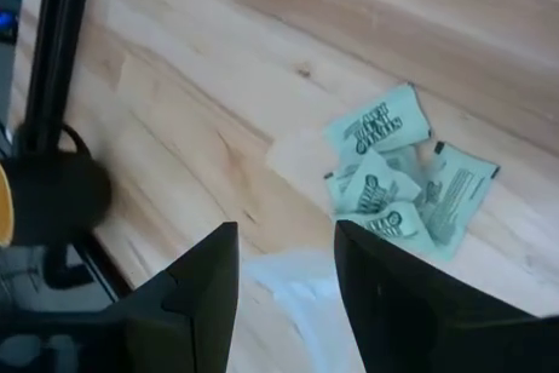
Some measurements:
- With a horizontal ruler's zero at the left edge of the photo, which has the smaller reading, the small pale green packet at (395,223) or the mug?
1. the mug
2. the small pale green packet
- 1
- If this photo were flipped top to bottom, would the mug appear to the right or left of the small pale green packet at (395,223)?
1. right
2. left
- 2
